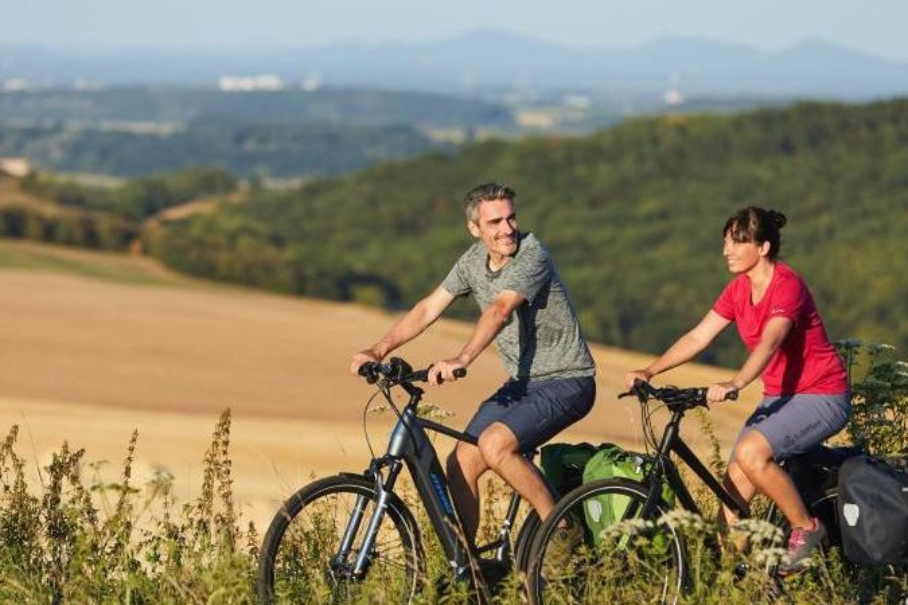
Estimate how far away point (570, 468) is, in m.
12.898
